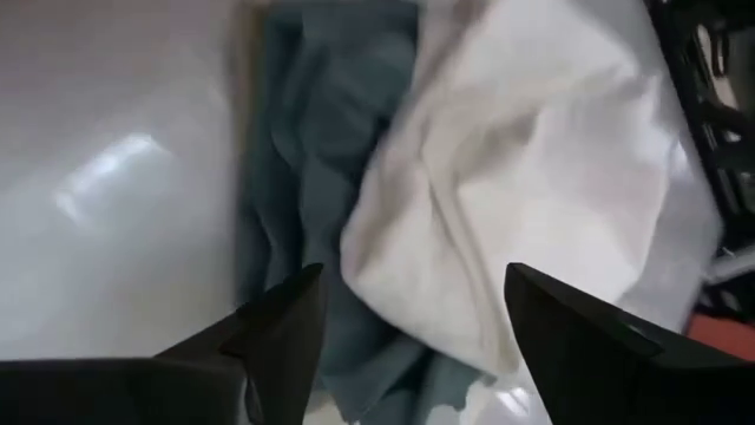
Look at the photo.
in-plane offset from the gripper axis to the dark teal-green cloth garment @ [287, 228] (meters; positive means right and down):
(-0.068, 0.031)
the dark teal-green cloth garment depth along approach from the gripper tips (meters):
0.121
